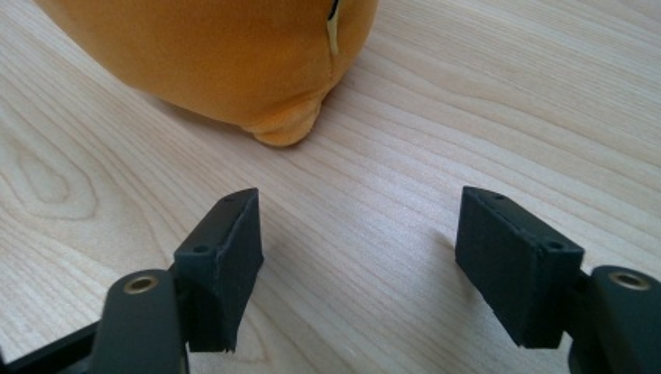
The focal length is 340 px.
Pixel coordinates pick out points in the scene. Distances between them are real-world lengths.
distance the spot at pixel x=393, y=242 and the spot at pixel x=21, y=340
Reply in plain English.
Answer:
About 0.114 metres apart.
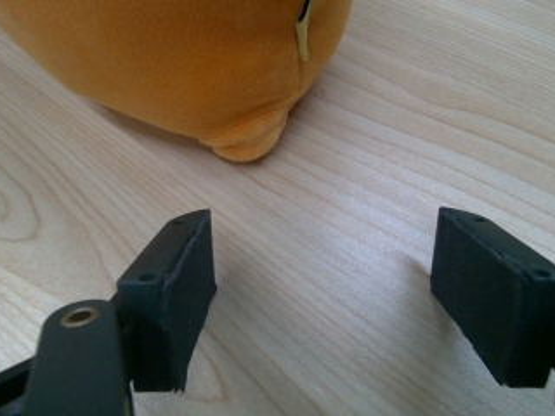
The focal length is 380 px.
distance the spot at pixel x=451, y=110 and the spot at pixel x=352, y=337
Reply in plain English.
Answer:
About 0.095 metres apart.
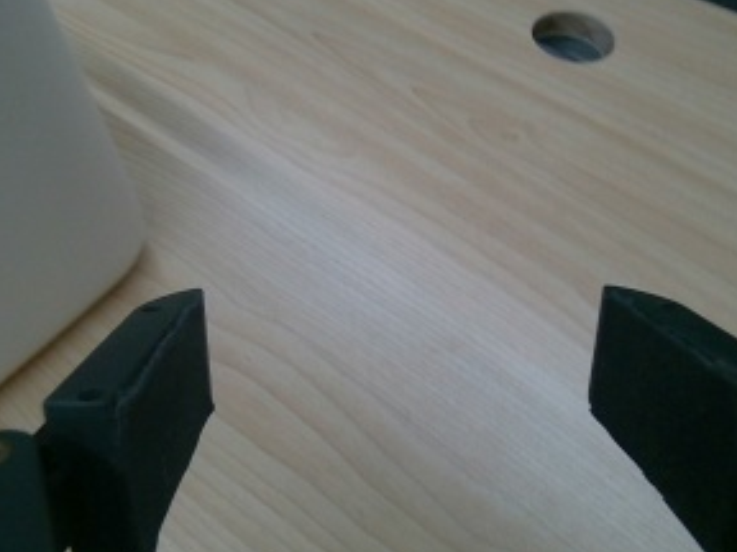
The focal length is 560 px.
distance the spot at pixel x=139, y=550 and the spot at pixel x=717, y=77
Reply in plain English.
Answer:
About 0.376 metres apart.
